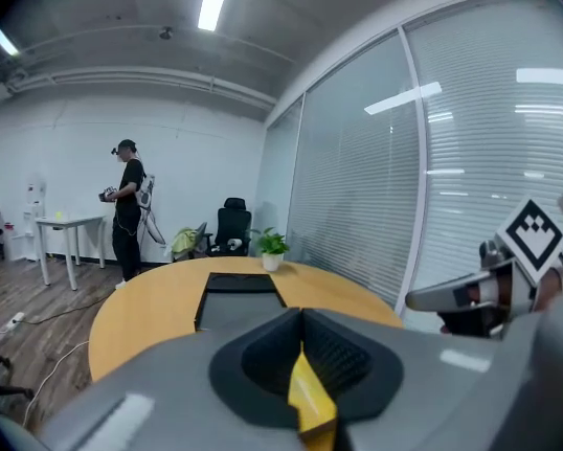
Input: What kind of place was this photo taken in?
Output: An indoor office-like room
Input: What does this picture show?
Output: A wide-angle view from a gripper across a rounded wooden table with a dark rectangular object and a potted plant, with a person in dark clothes standing near a white table in the background.
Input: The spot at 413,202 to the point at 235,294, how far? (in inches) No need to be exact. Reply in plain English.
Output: They're about 30 inches apart.
